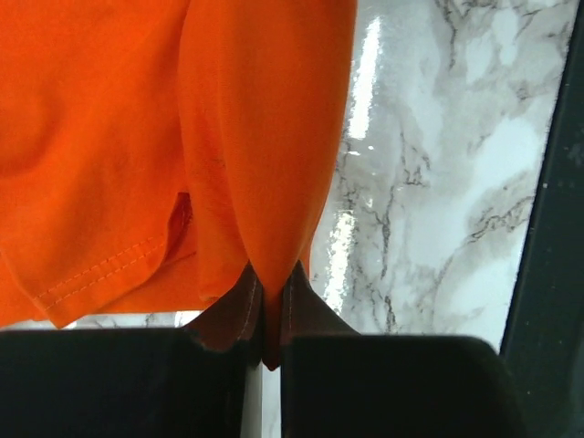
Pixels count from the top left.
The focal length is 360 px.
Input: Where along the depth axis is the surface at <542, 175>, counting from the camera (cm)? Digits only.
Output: 19.0
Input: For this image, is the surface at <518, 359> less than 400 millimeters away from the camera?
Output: Yes.
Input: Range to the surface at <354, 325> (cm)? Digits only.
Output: 18.8
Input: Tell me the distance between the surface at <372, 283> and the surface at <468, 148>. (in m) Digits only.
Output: 0.086
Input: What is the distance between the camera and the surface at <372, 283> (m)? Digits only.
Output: 0.187
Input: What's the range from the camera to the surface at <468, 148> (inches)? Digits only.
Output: 7.2
